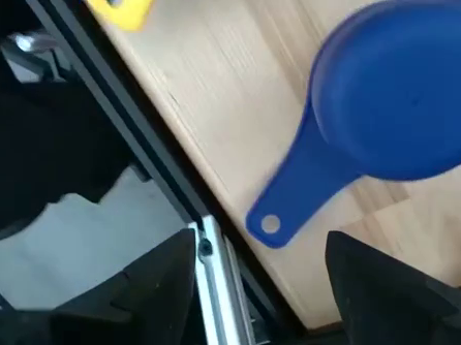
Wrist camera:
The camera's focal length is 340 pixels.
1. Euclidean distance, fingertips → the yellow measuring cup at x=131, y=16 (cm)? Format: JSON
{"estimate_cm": 9.9}
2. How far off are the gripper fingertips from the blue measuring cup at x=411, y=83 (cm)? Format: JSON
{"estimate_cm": 7.4}
